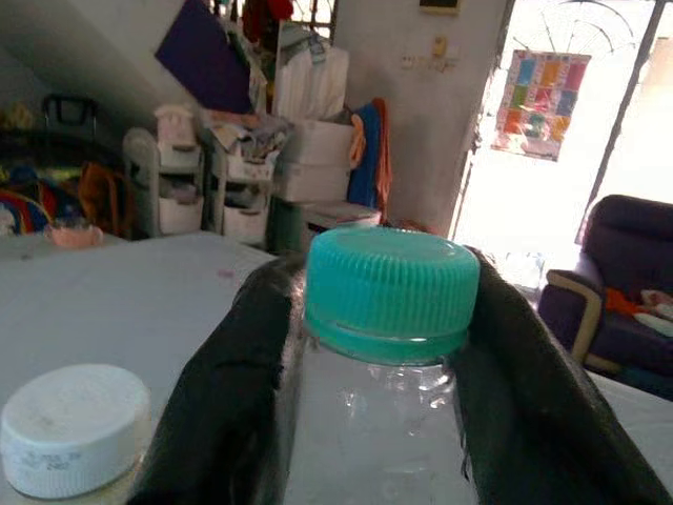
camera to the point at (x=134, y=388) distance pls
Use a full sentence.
By my estimate, the point at (x=134, y=388) is 12.5 centimetres from the camera.
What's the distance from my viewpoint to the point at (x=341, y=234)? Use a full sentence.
The camera is separated from the point at (x=341, y=234) by 7.7 centimetres.
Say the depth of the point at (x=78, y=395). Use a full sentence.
The point at (x=78, y=395) appears at a camera distance of 12.0 centimetres.
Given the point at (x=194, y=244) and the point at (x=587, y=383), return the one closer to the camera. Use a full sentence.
Of the point at (x=194, y=244) and the point at (x=587, y=383), the camera is closer to the point at (x=587, y=383).
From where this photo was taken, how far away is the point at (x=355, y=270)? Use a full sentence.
Along the camera's viewing axis, the point at (x=355, y=270) is 6.6 centimetres out.
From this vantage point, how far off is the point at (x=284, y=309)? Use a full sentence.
The camera is separated from the point at (x=284, y=309) by 6.9 centimetres.
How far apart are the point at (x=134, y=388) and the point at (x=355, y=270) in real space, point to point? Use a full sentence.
Measured point to point, the point at (x=134, y=388) and the point at (x=355, y=270) are 9.4 centimetres apart.
